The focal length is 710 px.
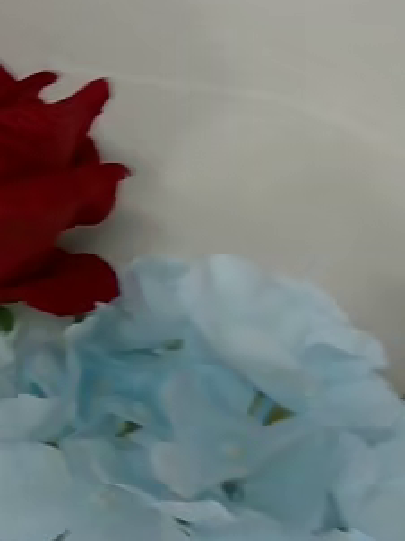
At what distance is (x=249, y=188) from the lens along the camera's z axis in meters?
0.224

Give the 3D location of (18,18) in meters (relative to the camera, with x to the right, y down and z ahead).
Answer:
(-0.050, -0.069, 0.212)

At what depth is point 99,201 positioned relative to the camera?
0.196 metres

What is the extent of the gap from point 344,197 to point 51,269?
0.093 m

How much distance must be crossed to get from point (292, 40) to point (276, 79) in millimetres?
12

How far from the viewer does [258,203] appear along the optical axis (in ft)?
0.739

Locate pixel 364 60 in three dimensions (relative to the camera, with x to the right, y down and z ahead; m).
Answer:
(0.048, -0.062, 0.214)

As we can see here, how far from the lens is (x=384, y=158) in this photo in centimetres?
22.2

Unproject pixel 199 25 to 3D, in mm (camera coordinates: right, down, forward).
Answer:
(0, -69, 212)

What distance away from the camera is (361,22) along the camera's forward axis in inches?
8.35

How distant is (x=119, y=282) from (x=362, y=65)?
99mm

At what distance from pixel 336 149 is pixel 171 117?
51mm

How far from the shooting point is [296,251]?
0.229 m

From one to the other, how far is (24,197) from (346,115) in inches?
4.00

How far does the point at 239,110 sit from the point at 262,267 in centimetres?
4.9

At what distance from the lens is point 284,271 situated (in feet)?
0.757

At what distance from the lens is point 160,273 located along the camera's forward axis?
223mm

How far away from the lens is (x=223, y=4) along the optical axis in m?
0.211
